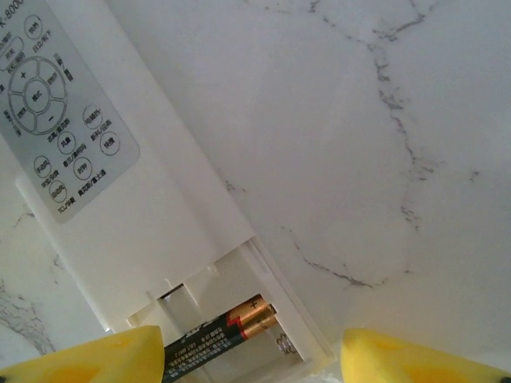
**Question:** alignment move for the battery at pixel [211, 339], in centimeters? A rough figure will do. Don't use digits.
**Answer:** Left: one centimetre, then up: zero centimetres.

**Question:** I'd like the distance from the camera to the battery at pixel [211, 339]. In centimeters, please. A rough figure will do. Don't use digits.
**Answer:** Nine centimetres.

